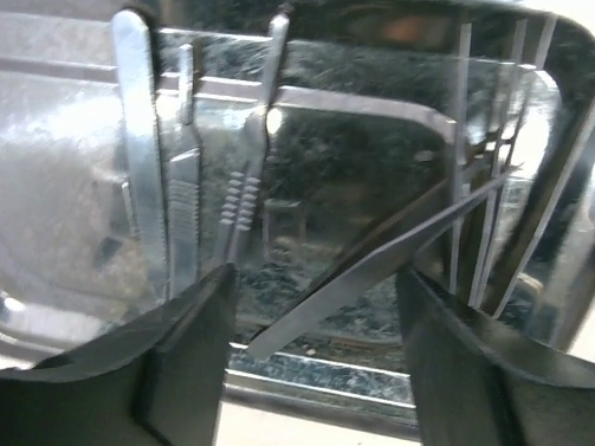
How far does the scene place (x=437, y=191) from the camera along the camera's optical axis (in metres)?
0.131

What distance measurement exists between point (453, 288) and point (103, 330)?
0.145 metres

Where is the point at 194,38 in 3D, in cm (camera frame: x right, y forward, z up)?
(-2.7, 12.5, 4.9)

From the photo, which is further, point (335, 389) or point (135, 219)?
point (335, 389)

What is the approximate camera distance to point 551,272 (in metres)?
0.134

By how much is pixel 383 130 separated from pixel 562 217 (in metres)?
0.055

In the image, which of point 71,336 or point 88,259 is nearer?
point 88,259

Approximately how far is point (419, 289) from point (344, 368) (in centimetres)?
7.1

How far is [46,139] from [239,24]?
79 millimetres

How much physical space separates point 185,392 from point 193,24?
0.091m

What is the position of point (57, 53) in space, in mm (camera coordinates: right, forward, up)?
(-70, 137, 49)

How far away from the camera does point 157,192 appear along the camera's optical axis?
0.506ft

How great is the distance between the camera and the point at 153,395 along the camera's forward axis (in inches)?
3.02

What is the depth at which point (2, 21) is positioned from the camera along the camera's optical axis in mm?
136

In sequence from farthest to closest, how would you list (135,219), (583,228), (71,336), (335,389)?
(71,336), (335,389), (135,219), (583,228)

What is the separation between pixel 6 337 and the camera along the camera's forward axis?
0.221 metres

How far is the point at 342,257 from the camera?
0.494 ft

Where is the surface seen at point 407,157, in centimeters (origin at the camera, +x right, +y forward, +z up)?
(3.1, 12.8, 1.8)

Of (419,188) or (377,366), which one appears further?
(377,366)

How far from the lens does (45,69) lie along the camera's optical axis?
14.1 centimetres

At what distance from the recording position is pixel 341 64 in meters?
0.119

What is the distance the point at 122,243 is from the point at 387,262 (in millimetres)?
95

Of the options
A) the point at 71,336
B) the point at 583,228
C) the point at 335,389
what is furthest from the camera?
the point at 71,336
